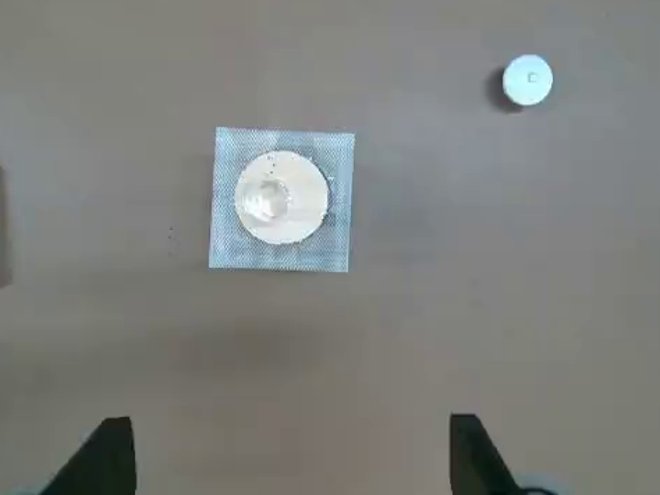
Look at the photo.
For my lab report, what is the width of the small white cap at column 527, row 74?
Options: 51 mm | 12 mm | 102 mm | 25 mm
Answer: 51 mm
Find the depth of the small white cap at column 527, row 74.
Options: 562 mm | 352 mm | 896 mm | 1429 mm
Answer: 562 mm
